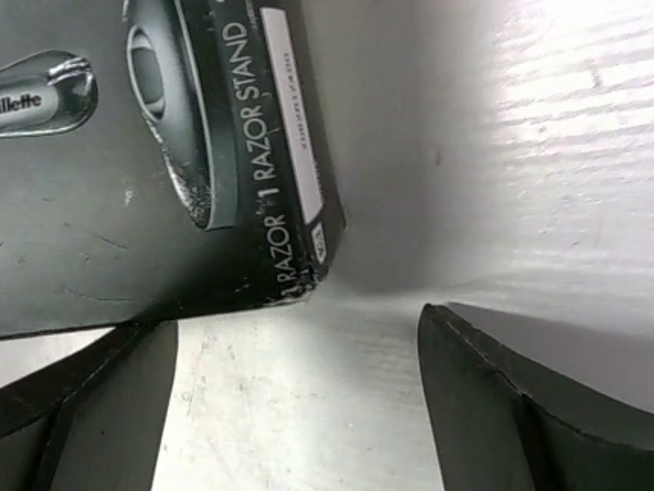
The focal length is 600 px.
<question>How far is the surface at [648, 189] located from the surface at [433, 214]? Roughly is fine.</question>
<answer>2 inches or so.</answer>
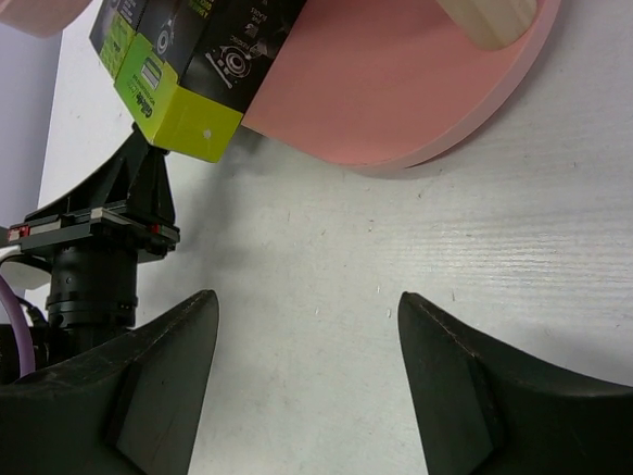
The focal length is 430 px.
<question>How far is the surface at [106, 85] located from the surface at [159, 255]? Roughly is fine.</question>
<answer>14 inches or so.</answer>
